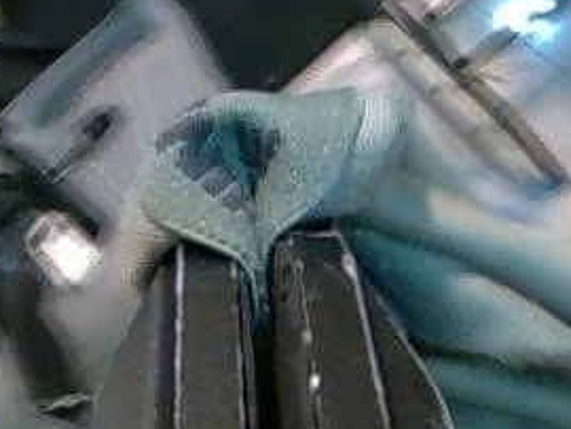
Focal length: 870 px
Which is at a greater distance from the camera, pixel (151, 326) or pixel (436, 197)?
pixel (436, 197)
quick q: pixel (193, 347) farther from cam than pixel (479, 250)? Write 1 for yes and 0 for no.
0
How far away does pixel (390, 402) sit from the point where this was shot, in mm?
78
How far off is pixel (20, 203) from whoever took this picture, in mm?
1050
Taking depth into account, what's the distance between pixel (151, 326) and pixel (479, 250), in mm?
47
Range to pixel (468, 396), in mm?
114
